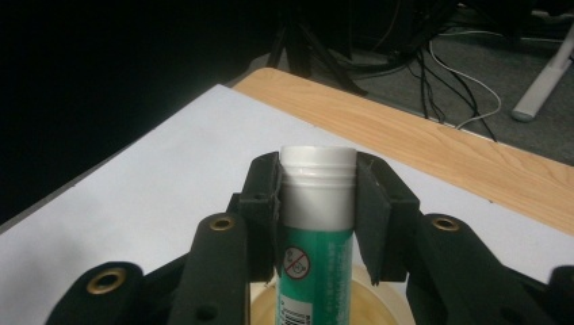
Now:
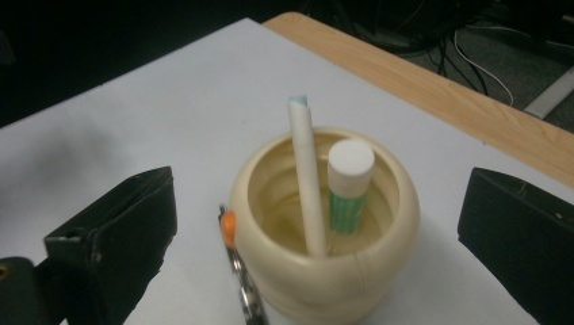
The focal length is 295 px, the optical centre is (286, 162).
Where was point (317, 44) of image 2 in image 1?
[294, 100]
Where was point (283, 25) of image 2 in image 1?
[256, 84]
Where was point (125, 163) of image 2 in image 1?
hidden
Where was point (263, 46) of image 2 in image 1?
[238, 114]
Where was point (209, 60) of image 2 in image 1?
[184, 138]
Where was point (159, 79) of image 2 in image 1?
[134, 169]
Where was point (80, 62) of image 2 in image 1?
[53, 158]
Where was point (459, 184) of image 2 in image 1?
hidden
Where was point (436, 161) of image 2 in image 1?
hidden
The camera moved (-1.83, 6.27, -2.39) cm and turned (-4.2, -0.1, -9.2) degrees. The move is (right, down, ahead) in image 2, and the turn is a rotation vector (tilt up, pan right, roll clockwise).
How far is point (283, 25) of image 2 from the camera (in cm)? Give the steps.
In image 1: (256, 84)
Lens distortion: small
Corrected for the turn = (256, 84) rotated by (4.2, 0.1, 9.2) degrees = (271, 57)
Disparity in y = 57 − 25 = 32 px
Pixels from centre = 57 − 162 = -105 px
Depth = (focal length × move down − pixels from centre × move ahead) / disparity = (295 × 6.27 − (-105) × (-2.39)) / 32 = (1849.65 − 250.95) / 32 = 1598.7 / 32 = 50.0 cm
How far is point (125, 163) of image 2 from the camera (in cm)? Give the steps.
In image 1: hidden, so can't triangulate
Depth ≈ 30.7 cm
